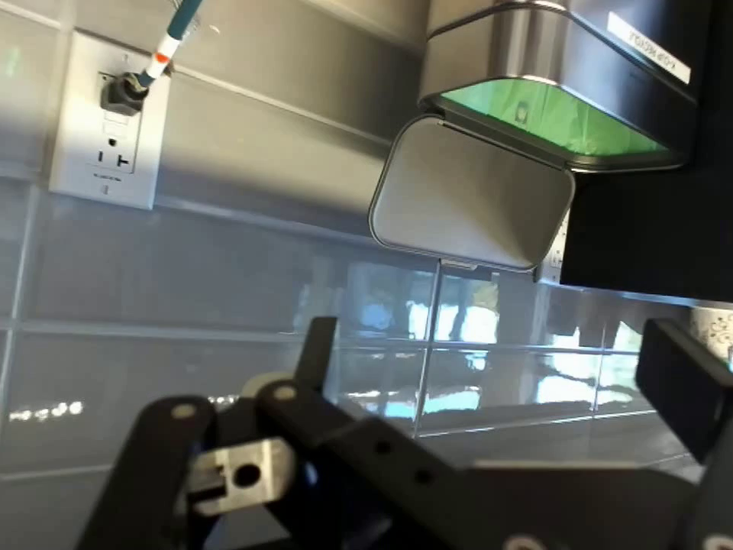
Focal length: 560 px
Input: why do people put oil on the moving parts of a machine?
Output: oil cuts down friction, so the parts move smoothly and wear out more slowly.
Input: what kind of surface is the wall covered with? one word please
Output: tile
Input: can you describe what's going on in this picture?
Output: a metal container with a green inside hangs open near a tiled wall, with its lid swung out. there's a white power outlet with a cord plugged into it on the left. dark gripper parts show along the bottom and right edge.
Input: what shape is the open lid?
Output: it's roughly a rectangle with rounded corners.
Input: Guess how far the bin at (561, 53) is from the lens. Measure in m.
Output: 0.359
